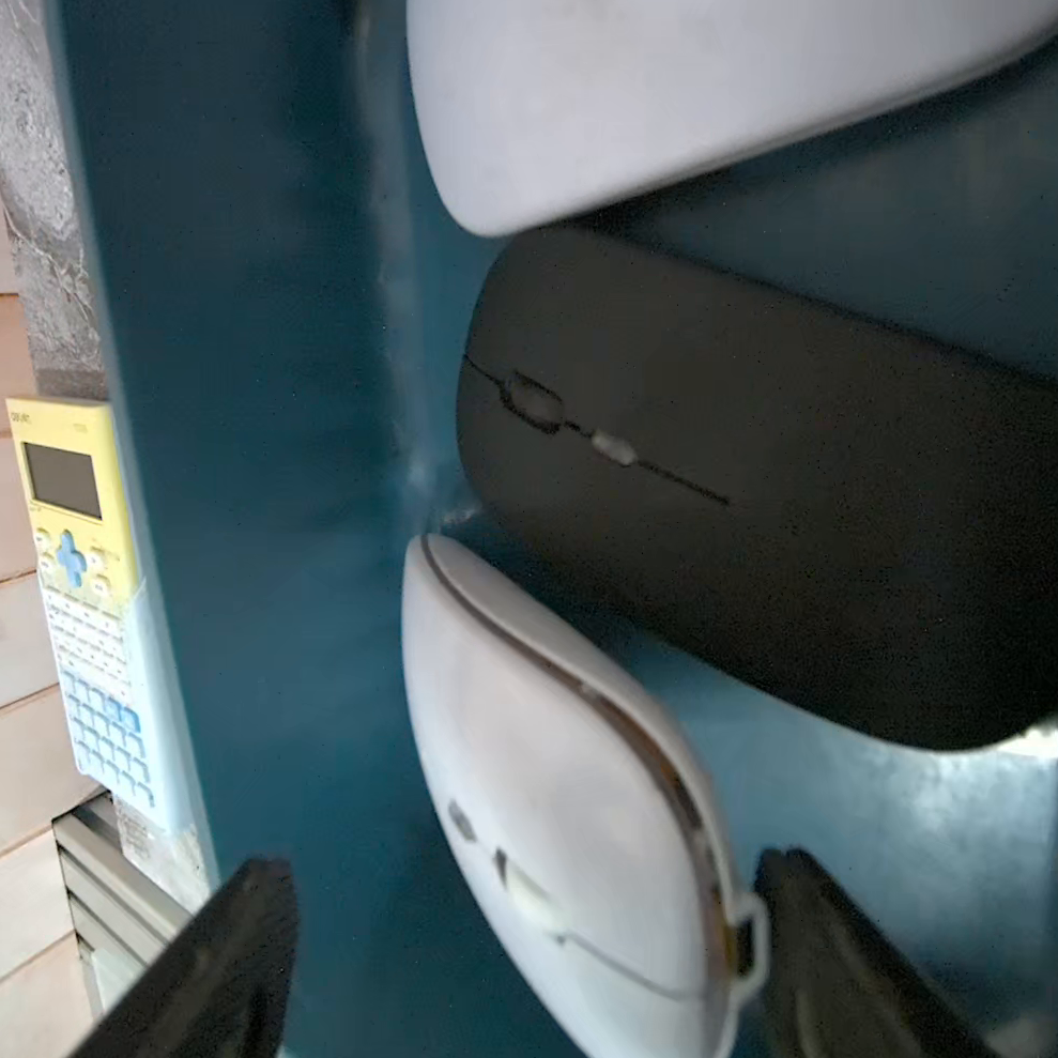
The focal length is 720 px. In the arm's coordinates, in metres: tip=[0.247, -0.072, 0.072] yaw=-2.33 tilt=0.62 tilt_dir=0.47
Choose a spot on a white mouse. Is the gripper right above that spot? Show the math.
White mouse: pixel (560, 814)
Spot straight below the gripper: (565, 826)
Offset right in the picture ≈ -0.001 m
Offset up in the picture ≈ 0.001 m
Picture right, in the arm's axes = (cos(yaw), sin(yaw)) = (cos(-2.33), sin(-2.33)) = (-0.688, -0.725)
Picture up, in the arm's axes = (-sin(yaw), cos(yaw)) = (0.725, -0.688)
Move = offset right × picture right + offset up × picture up = -0.001 × (-0.688, -0.725) + 0.001 × (0.725, -0.688) = (0.001, 0.000) m
Target = tip + move = (0.247, -0.072) + (0.001, 0.000) = (0.248, -0.072) m
Distance to move = √(0.001² + 0.000²) = 0.001 m
Lined up (within 0.02 m)? 0.001 < 0.02, so yes
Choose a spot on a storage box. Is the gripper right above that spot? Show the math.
Storage box: pixel (239, 260)
Spot straight below the gripper: (565, 826)
Offset right in the picture ≈ -0.086 m
Offset up in the picture ≈ 0.074 m
Picture right, in the arm's axes = (cos(yaw), sin(yaw)) = (cos(-2.33), sin(-2.33)) = (-0.688, -0.725)
Picture up, in the arm's axes = (-sin(yaw), cos(yaw)) = (0.725, -0.688)
Move = offset right × picture right + offset up × picture up = -0.086 × (-0.688, -0.725) + 0.074 × (0.725, -0.688) = (0.113, 0.011) m
Target = tip + move = (0.247, -0.072) + (0.113, 0.011) = (0.360, -0.061) m
Distance to move = √(0.113² + 0.011²) = 0.114 m
Lined up (within 0.02 m)? 0.114 ≥ 0.02, so no
